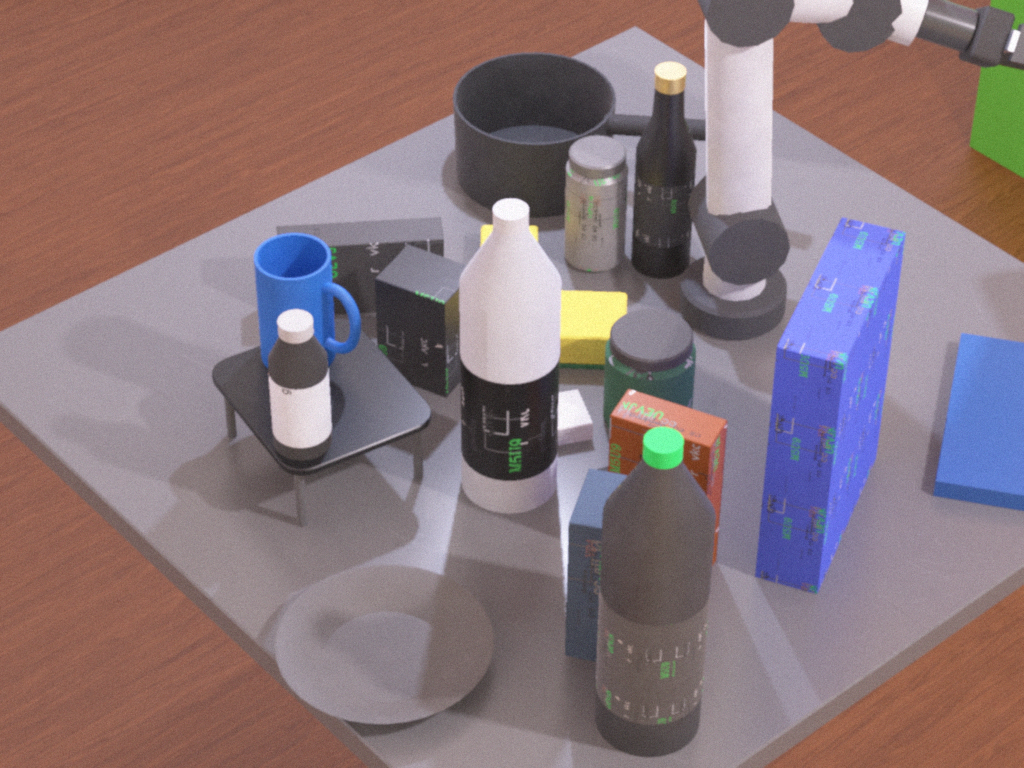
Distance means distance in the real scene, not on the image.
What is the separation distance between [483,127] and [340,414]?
559 millimetres

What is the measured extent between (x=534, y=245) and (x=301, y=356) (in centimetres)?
22.1

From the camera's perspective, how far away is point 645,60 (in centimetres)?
287.3

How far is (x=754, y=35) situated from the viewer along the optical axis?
227.3 centimetres

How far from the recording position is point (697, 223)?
8.087 feet

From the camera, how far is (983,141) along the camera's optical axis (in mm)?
4121

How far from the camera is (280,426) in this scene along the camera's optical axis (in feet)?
7.307

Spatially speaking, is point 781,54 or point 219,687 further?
point 781,54

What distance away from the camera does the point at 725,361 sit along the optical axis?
247.4cm

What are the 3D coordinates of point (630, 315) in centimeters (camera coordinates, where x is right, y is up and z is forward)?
(11.0, 6.4, 235.9)

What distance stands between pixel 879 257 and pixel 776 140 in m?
0.610

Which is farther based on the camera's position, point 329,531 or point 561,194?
point 561,194

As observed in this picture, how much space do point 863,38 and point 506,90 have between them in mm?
472

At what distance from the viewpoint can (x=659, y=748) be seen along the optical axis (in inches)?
82.05

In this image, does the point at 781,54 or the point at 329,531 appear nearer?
the point at 329,531

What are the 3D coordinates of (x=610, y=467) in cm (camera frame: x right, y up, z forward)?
(8.5, -7.2, 219.8)

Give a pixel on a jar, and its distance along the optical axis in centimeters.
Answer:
(596, 204), 251.6 centimeters

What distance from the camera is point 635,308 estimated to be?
2.535 m
